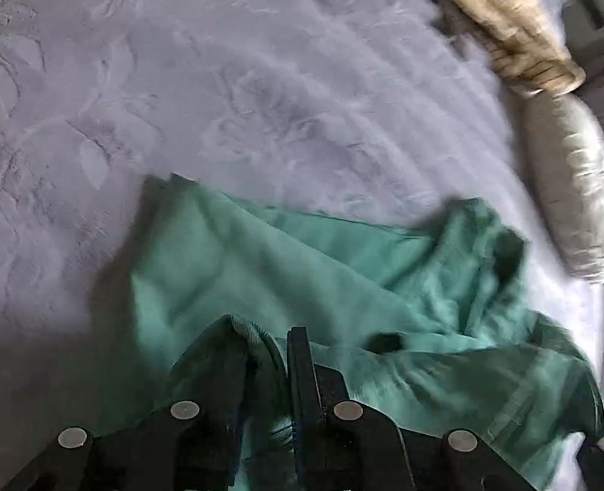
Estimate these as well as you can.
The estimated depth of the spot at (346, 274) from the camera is 9.4 inches.
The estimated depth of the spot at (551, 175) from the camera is 18.7 inches.
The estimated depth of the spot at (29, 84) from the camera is 6.0 inches.
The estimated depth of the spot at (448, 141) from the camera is 14.4 inches.
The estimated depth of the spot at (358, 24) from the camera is 13.2 inches.
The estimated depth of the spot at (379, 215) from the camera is 10.9 inches.
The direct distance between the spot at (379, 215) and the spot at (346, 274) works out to 2.5 inches.
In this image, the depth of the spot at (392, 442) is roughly 2.5 inches.
